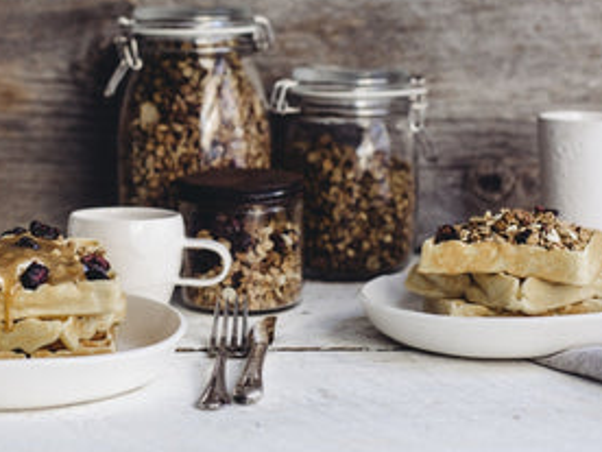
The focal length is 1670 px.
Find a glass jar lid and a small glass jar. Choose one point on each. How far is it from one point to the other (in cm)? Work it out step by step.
Glass jar lid: at (188, 31), depth: about 121.3 cm
Small glass jar: at (354, 164), depth: about 123.2 cm
Offset in the image plane: about 15.6 cm
Depth offset = 123.2 - 121.3 = 1.9 cm
Total distance = sqrt(offset in the image plane^2 + depth offset^2) = sqrt(15.6^2 + 1.9^2) = 15.7 cm
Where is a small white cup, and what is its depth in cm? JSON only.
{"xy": [147, 247], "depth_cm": 110.9}
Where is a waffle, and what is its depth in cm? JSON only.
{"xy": [18, 298], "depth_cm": 97.5}
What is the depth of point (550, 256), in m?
1.040
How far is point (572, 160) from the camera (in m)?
1.223
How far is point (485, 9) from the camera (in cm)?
132.3
